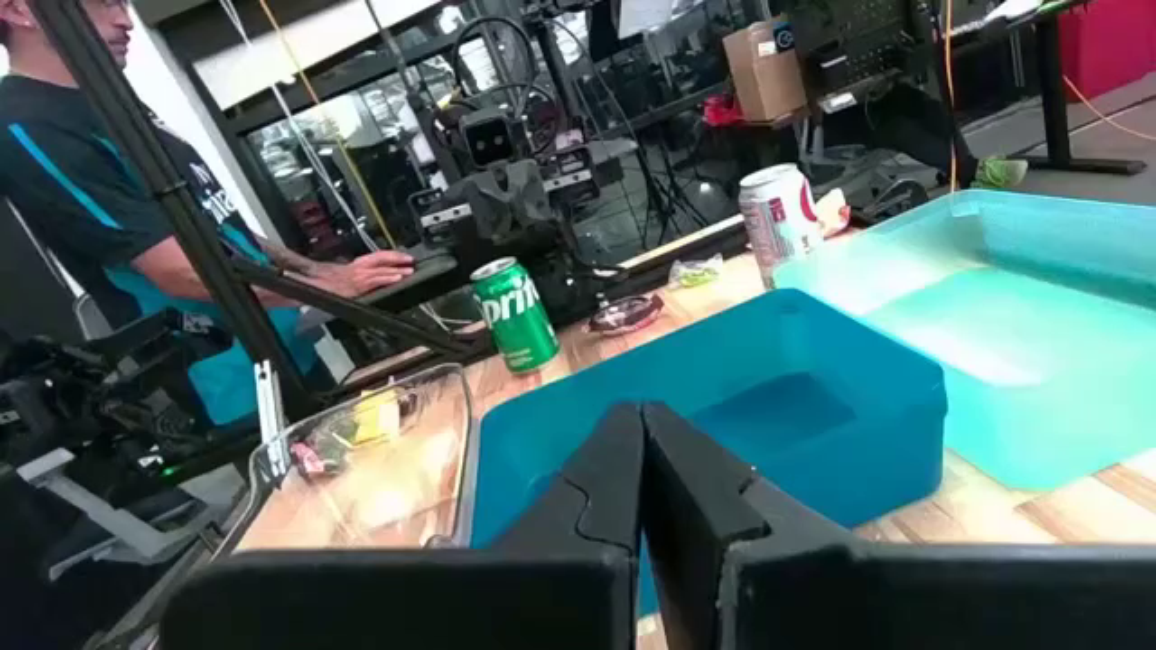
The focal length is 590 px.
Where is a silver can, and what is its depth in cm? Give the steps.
Location: (777, 201)
Edges: (748, 234), (816, 214)
Apparent span = √((816 - 748)² + (234 - 214)²) = 71 px
Actual span ≈ 6.5 cm
Depth = focal length · actual span / apparent span = 590 · 6.5 / 71 = 54.0 cm
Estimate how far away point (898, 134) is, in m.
2.650
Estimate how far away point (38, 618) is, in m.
1.818
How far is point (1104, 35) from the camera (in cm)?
309.5
